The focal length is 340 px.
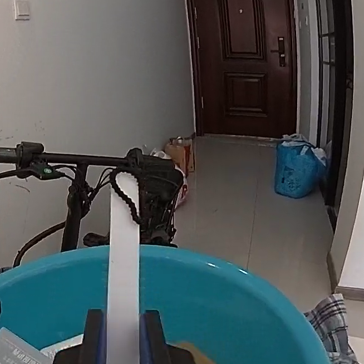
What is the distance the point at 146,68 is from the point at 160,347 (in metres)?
2.56

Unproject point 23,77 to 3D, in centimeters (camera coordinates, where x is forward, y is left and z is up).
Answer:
(114.5, 57.2, 41.1)

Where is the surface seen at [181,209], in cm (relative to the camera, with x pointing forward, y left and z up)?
(238.0, 0.2, -19.0)

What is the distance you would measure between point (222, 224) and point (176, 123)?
1469mm

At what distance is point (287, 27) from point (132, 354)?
4024 millimetres

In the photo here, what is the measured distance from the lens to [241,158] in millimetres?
3404

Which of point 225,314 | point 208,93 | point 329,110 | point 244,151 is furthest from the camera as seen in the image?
point 208,93

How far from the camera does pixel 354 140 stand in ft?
4.63

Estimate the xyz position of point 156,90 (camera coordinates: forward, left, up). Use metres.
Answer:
(2.693, 0.184, 0.734)

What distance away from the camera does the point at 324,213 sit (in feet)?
7.50

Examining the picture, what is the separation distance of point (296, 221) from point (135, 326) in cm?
224.2

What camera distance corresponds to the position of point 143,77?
240.1cm

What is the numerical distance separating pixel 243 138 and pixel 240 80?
69.0 cm

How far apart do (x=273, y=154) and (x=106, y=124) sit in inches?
83.45

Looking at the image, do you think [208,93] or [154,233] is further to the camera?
[208,93]

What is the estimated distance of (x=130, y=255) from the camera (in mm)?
131

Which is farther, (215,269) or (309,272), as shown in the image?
(309,272)

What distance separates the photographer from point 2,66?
40.52 inches

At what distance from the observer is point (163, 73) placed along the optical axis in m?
2.86

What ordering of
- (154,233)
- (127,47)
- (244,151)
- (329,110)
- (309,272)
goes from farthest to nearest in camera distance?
(244,151) > (329,110) > (127,47) > (309,272) > (154,233)

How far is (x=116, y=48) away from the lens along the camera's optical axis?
1928 millimetres

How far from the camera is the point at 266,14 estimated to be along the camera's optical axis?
3474 mm

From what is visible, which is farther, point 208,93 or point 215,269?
point 208,93
